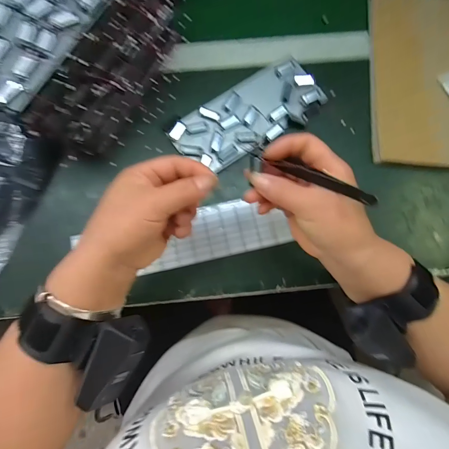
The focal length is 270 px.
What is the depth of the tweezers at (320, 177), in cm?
22.5
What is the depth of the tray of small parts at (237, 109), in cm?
34.0
